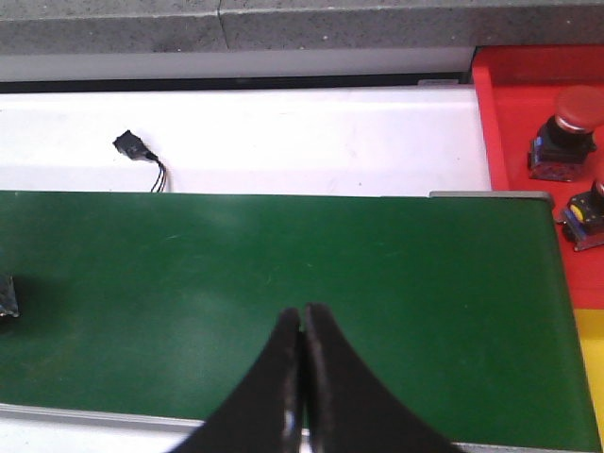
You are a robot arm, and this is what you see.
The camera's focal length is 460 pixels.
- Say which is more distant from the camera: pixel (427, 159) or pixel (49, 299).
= pixel (427, 159)
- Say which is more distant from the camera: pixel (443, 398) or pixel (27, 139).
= pixel (27, 139)
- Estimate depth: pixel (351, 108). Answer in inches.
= 17.3
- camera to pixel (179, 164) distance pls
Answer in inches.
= 16.8
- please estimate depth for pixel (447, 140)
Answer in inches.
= 16.2
